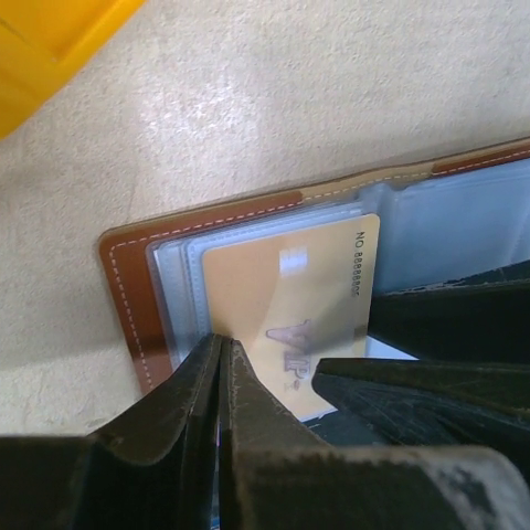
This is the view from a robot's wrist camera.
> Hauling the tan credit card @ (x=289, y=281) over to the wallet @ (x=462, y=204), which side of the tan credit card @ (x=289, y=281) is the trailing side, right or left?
left
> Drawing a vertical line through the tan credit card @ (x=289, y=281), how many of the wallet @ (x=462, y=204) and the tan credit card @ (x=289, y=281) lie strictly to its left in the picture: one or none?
none
